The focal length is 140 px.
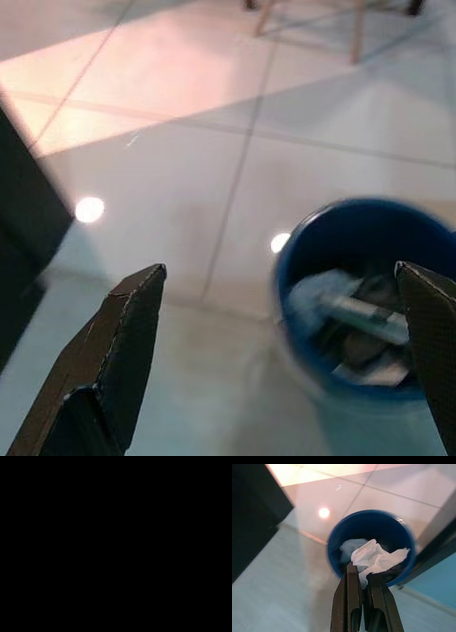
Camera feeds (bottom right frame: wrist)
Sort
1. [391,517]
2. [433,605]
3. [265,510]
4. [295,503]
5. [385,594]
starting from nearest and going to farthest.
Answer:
[385,594] < [391,517] < [433,605] < [265,510] < [295,503]

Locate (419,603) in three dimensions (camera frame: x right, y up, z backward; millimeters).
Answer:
(303, -237, -570)

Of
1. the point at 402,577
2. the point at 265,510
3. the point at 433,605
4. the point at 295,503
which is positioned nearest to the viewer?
the point at 402,577

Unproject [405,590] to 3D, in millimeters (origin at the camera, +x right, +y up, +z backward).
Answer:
(258, -192, -599)

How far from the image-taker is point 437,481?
0.845 metres

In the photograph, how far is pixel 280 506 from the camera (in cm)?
82.3

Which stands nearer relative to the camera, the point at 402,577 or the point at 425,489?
the point at 402,577

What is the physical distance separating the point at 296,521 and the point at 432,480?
0.862 meters

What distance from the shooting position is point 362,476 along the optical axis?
0.947 metres

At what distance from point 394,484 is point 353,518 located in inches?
23.03

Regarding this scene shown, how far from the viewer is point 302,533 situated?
2.644 ft

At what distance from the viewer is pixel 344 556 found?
1.720ft

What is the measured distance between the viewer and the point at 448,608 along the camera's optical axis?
20.81 inches

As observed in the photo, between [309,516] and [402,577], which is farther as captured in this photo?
[309,516]

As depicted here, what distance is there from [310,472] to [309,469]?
39 mm

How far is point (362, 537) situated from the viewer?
1.813 feet

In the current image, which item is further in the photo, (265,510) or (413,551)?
(265,510)

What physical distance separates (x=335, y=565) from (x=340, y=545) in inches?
3.68

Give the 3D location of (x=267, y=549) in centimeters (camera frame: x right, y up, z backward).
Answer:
(-44.3, -2.2, -79.8)

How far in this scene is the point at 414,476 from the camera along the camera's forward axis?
0.883 m

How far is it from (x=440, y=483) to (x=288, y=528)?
37.26 inches

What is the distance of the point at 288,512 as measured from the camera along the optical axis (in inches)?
34.84

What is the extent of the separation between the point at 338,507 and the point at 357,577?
2.668 feet
